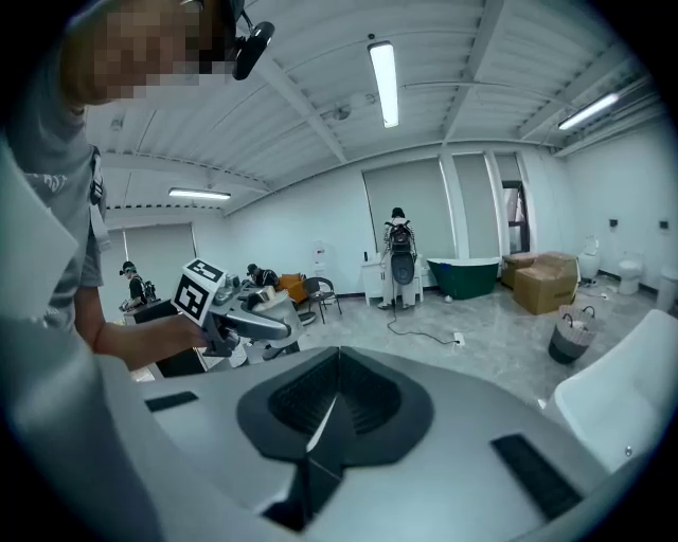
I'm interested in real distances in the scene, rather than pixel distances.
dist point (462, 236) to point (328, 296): 2.6 metres
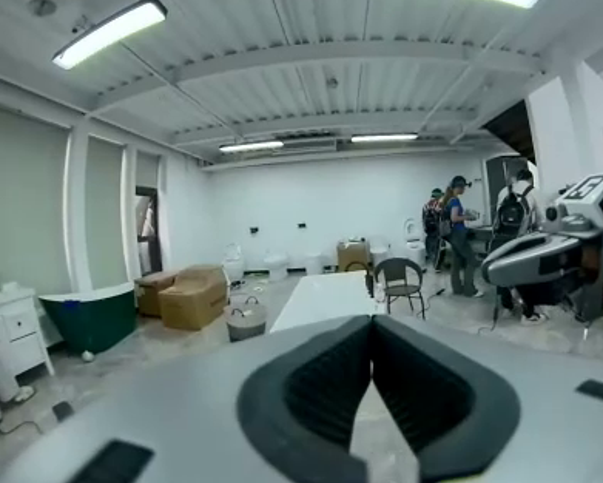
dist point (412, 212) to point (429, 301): 2.4 metres
